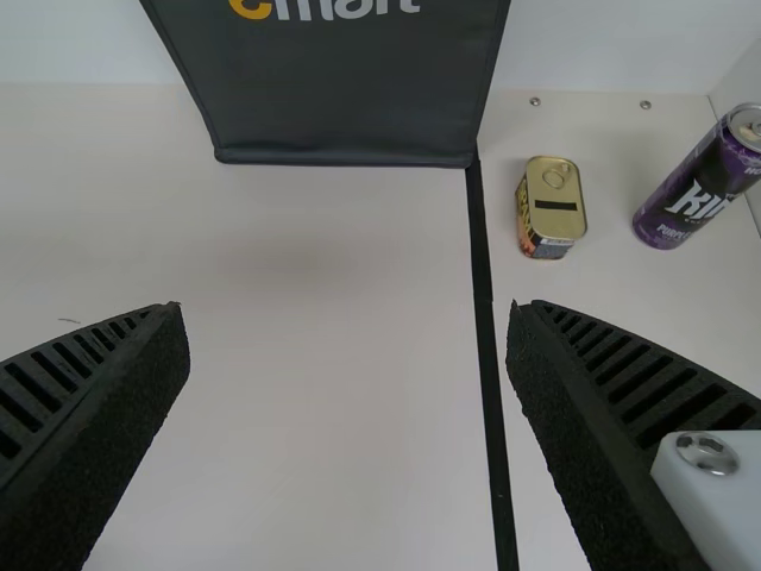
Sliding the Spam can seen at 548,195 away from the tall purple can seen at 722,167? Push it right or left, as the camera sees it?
left

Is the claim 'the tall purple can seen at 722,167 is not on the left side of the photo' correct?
yes

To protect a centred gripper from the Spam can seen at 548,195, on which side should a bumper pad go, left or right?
right

